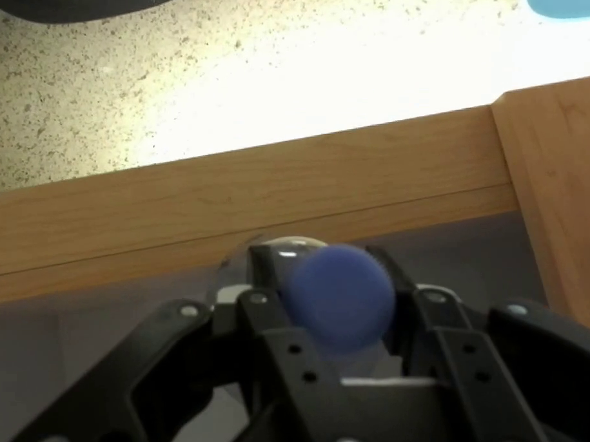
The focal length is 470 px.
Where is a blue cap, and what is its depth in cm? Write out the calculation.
Location: (340, 297)
Edges: (300, 261), (386, 332)
Apparent span = √((386 − 300)² + (332 − 261)²) = 112 px
Physical span ≈ 3.1 cm
Depth = focal length × physical span / apparent span = 470 × 3.1 / 112 = 13.0 cm
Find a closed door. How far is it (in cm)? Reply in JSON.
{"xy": [574, 193], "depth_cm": 25.5}
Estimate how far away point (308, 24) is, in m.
0.604
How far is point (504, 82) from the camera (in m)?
0.600
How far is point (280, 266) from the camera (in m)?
0.150
